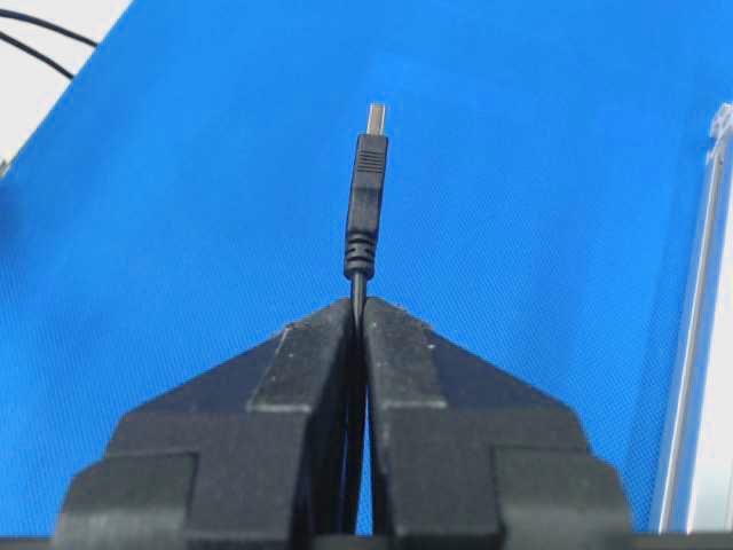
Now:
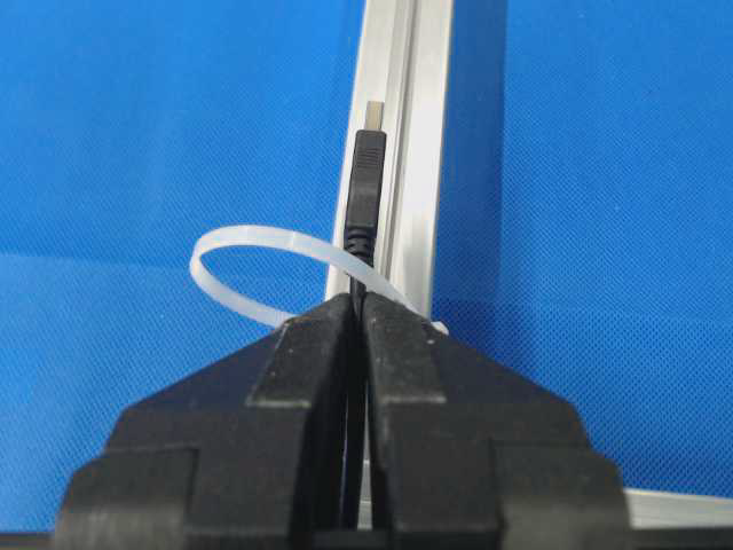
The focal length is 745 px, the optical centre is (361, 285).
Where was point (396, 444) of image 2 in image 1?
on the gripper
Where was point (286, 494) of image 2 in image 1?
on the gripper
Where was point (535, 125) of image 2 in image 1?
out of view
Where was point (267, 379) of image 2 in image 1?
on the gripper
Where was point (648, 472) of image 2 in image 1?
out of view
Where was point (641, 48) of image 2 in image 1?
out of view
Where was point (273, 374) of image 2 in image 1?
on the gripper
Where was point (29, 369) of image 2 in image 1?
out of view
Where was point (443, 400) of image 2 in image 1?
on the gripper
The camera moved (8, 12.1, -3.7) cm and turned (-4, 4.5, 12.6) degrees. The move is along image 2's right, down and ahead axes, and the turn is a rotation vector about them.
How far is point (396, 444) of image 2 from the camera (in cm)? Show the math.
In image 1: it moves with the camera, so can't triangulate
Depth: about 7.5 cm
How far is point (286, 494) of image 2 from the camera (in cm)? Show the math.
In image 1: it moves with the camera, so can't triangulate
Depth: about 6.7 cm
